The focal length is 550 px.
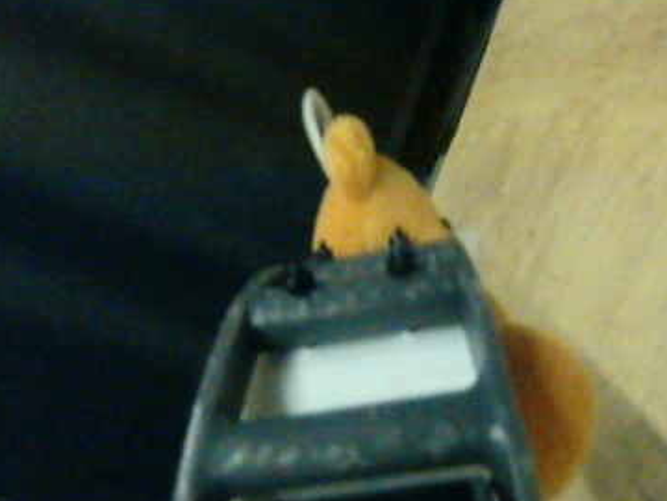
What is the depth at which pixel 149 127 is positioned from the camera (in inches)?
27.04

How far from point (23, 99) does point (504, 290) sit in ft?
1.903

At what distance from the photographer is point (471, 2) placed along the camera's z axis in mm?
745

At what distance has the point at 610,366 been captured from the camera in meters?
0.243

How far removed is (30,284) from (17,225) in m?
0.070

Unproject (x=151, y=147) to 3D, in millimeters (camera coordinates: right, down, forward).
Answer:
(-228, -123, 689)

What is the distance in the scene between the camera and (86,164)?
2.219 feet

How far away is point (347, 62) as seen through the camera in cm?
73.0

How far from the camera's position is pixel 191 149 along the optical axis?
2.290 ft

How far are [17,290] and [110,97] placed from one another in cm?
25.0

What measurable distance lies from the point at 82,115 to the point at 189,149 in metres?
0.121

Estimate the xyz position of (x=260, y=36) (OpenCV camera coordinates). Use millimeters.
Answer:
(-99, -264, 706)

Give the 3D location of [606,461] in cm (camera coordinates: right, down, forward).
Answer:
(11.1, 8.7, 22.5)

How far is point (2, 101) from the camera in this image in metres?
0.656

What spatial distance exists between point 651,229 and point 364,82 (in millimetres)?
544

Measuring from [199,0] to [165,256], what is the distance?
0.310m

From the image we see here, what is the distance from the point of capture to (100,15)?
66.9 cm

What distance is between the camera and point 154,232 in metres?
0.697
